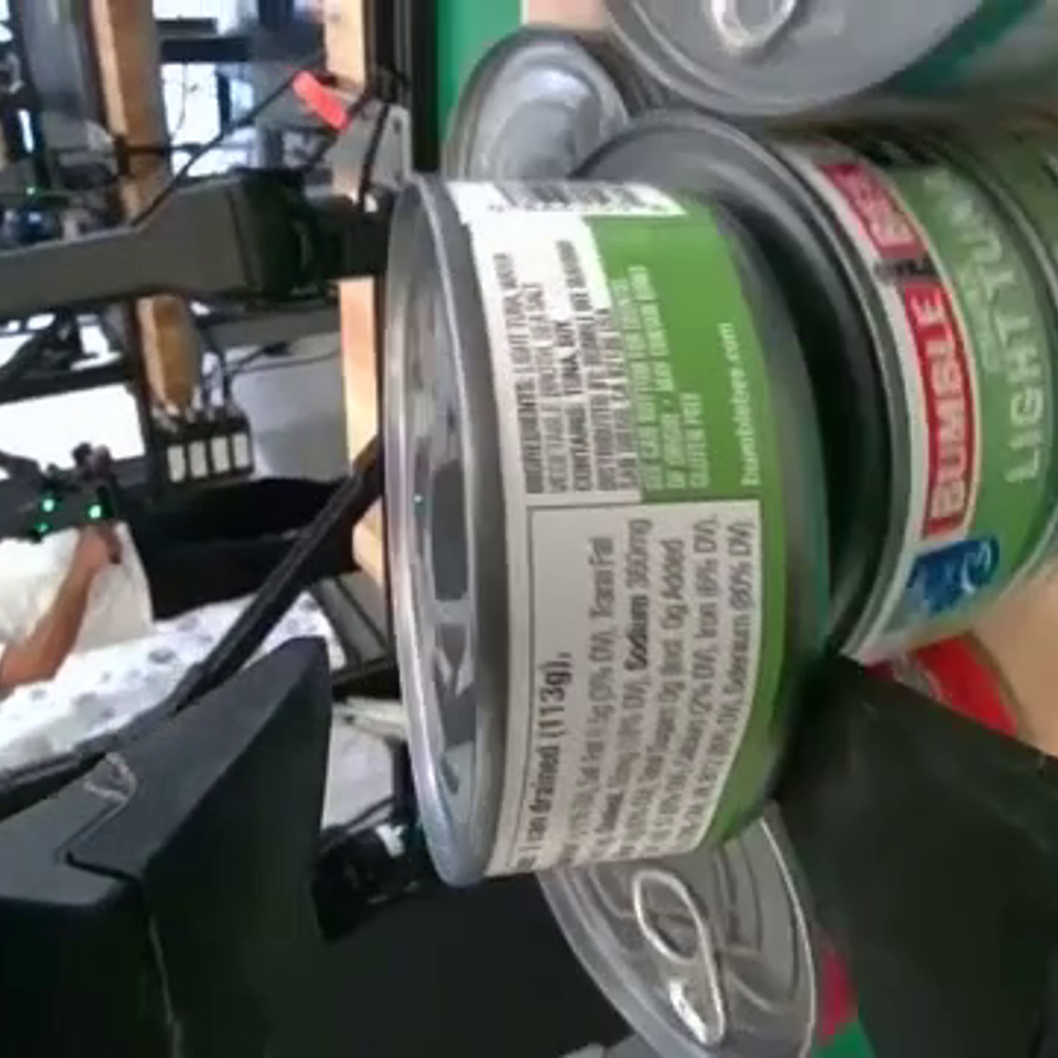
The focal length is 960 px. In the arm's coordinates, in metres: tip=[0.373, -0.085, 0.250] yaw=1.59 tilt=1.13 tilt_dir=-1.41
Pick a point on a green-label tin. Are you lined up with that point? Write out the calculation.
Green-label tin: pixel (612, 530)
Where the gripper would land if lowered vertically: (976, 567)
Offset right in the picture ≈ 0.008 m, after correcting for the viewing angle (in raw pixels, the point is left of the landing spot)
Offset up in the picture ≈ 0.026 m
Picture right, in the arm's axes = (cos(yaw), sin(yaw)) = (cos(1.59), sin(1.59)) = (-0.019, 1.000)
Picture up, in the arm's axes = (-sin(yaw), cos(yaw)) = (-1.000, -0.019)
Move = offset right × picture right + offset up × picture up = 0.008 × (-0.019, 1.000) + 0.026 × (-1.000, -0.019) = (-0.026, 0.008) m
Target = tip + move = (0.373, -0.085) + (-0.026, 0.008) = (0.347, -0.077) m
Length of the move = √((-0.026)² + 0.008²) = 0.027 m
Lined up (within 0.02 m)? 0.027 ≥ 0.02, so no
